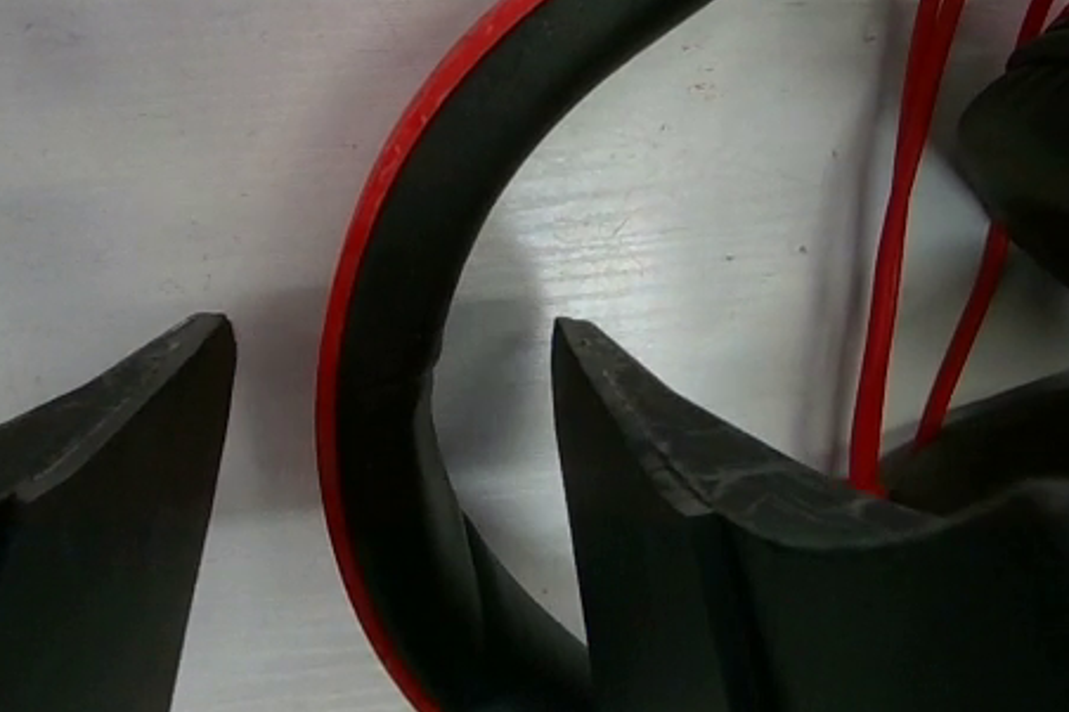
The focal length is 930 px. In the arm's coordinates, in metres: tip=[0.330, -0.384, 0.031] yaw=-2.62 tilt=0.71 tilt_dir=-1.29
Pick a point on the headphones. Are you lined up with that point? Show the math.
Headphones: pixel (1067, 164)
Going straight down, the gripper lands at: (388, 338)
Error right in the picture ≈ 0.088 m
Error up in the picture ≈ 0.030 m
Picture right, in the arm's axes = (cos(yaw), sin(yaw)) = (cos(-2.62), sin(-2.62)) = (-0.867, -0.498)
Picture up, in the arm's axes = (-sin(yaw), cos(yaw)) = (0.498, -0.867)
Move = error right * picture right + error up * picture up = 0.088 * (-0.867, -0.498) + 0.030 * (0.498, -0.867) = (-0.061, -0.070) m
Goal = tip + move = (0.330, -0.384) + (-0.061, -0.070) = (0.269, -0.454) m
Length of the move = sqrt((-0.061)^2 + (-0.070)^2) = 0.093 m
Lined up (within 0.02 m)? 0.093 >= 0.02, so no
